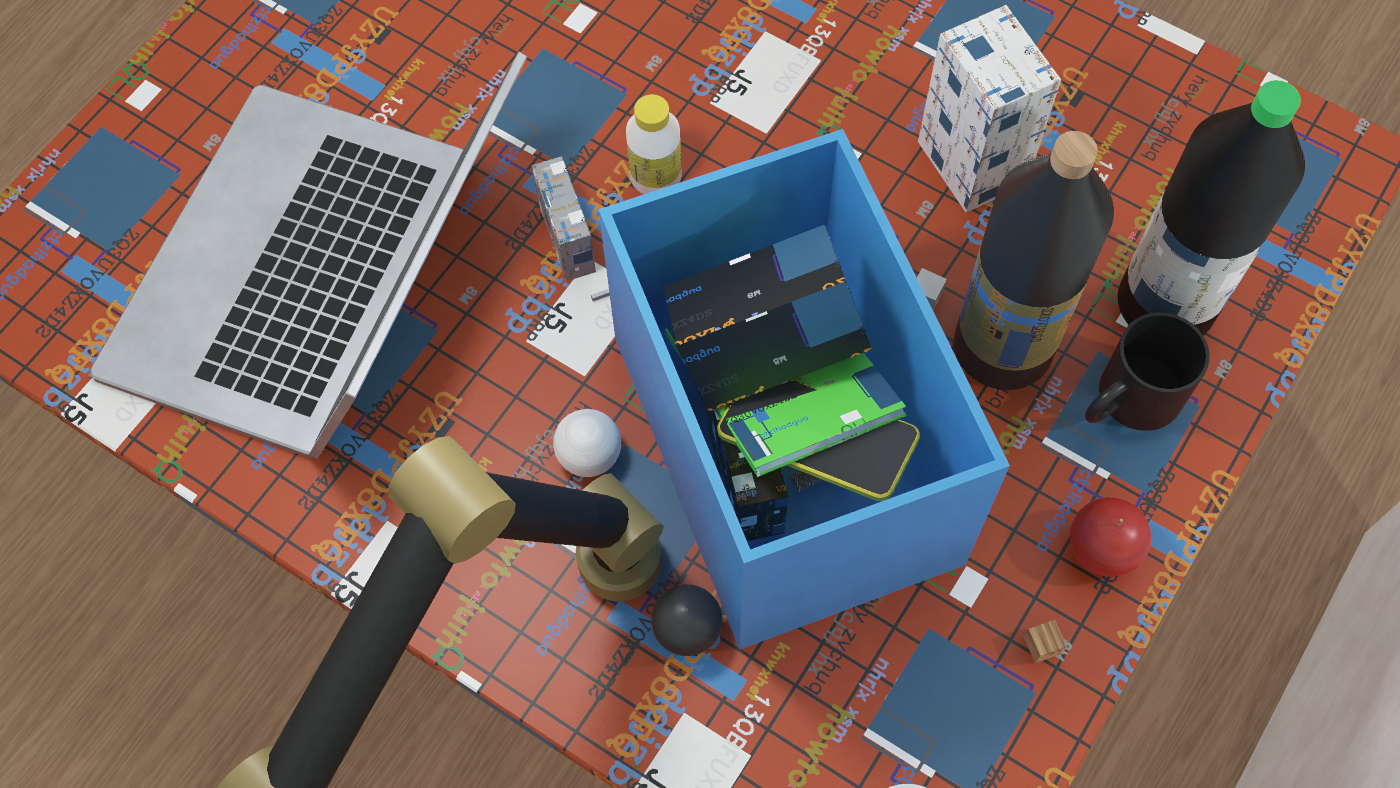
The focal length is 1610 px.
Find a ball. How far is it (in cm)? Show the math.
Pixel: (686, 620)
Edge pixels: (686, 584), (686, 655)
Span in the image = 655 - 584 = 71 px
True span: about 5.5 cm
Depth = focal length * true span / span in the image = 1610 * 5.5 / 71 = 124.7 cm
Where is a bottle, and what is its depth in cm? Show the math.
Pixel: (653, 145)
Edge pixels: (627, 145), (679, 142)
Span in the image = sqrt((679 - 627)^2 + (145 - 142)^2) = 52 px
True span: about 4.6 cm
Depth = focal length * true span / span in the image = 1610 * 4.6 / 52 = 142.4 cm
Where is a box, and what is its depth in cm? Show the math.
Pixel: (564, 218)
Edge pixels: (544, 162), (584, 275)
Span in the image = sqrt((584 - 544)^2 + (275 - 162)^2) = 120 px
True span: about 10.5 cm
Depth = focal length * true span / span in the image = 1610 * 10.5 / 120 = 140.9 cm
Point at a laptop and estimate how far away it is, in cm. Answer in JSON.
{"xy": [288, 268], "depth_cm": 143.6}
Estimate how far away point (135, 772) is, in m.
2.005
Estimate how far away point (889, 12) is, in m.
1.562
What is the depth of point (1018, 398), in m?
1.392
